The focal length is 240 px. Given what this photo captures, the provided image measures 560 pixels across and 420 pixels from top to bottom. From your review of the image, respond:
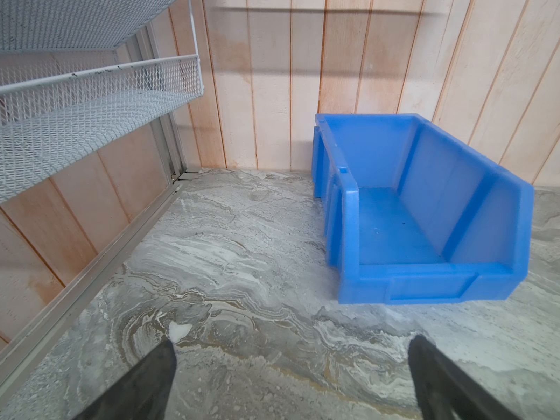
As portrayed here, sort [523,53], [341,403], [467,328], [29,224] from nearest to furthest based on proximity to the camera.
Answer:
[341,403], [467,328], [29,224], [523,53]

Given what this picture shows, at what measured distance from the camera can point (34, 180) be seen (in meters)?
0.15

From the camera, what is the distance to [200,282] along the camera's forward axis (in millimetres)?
265

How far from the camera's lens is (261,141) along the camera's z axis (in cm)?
46.0

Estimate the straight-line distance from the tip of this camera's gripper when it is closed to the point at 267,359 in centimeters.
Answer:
12.6

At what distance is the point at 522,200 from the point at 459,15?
1.006 feet

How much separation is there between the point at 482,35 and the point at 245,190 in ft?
1.40

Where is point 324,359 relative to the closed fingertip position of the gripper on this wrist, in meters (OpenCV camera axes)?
(0.033, 0.066, 0.103)

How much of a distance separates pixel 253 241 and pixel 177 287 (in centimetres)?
10.0

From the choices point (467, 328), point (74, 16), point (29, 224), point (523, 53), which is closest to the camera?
point (467, 328)

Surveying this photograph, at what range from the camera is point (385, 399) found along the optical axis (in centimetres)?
17.1

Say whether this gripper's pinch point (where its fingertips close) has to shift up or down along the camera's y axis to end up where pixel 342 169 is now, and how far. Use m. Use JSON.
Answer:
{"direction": "up", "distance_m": 0.085}

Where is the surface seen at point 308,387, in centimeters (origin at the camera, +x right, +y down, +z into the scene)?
(2.3, 13.0, 18.1)

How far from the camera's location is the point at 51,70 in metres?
0.26

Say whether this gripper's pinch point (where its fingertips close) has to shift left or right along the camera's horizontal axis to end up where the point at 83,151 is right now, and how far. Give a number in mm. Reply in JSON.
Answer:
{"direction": "left", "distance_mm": 148}

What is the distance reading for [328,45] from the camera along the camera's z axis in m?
0.37

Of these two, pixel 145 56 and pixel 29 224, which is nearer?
pixel 29 224

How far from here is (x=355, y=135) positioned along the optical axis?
1.144 feet

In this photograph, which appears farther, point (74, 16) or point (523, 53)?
point (523, 53)

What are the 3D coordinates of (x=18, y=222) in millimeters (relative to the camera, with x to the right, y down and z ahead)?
(-265, 11, 256)

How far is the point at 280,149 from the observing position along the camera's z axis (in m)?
0.46

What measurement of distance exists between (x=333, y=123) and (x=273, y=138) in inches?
5.67

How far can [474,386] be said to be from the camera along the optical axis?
6.3 cm

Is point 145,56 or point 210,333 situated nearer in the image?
point 210,333

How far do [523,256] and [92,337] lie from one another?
0.38 metres

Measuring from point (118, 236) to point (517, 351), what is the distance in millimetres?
484

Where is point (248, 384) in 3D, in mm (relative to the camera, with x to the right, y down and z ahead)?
(-24, 129, 186)
